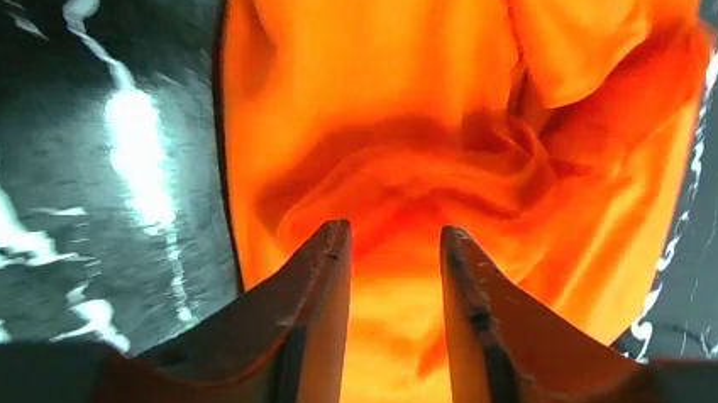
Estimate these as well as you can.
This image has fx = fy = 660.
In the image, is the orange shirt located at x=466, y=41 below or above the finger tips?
above
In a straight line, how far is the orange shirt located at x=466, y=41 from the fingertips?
8.4 centimetres
